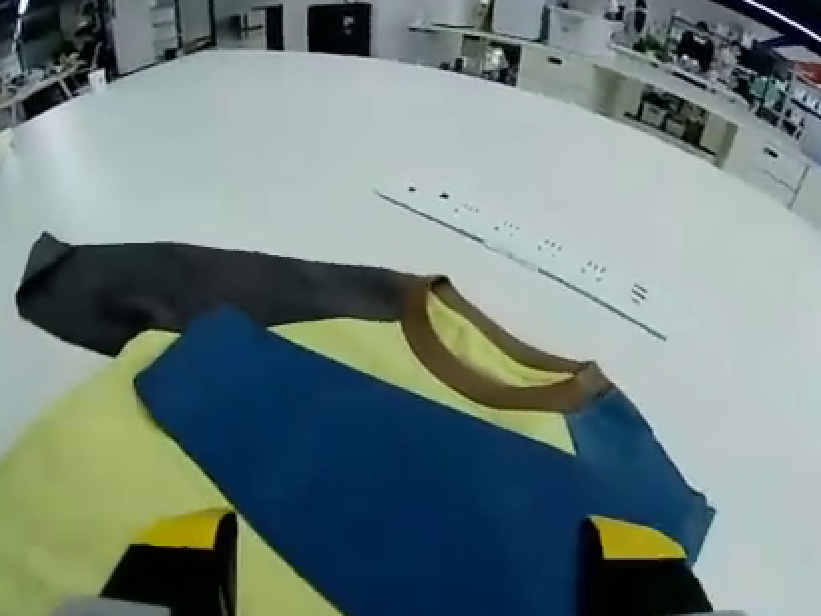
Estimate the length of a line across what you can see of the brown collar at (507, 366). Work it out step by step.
Real size ≈ 12.2 cm
Endpoints: (403, 307), (577, 406)
Size in pixels = √((577 - 403)² + (406 - 307)²) = 200 px
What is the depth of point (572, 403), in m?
0.22
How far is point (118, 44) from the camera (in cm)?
384.4
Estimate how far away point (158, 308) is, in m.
0.27
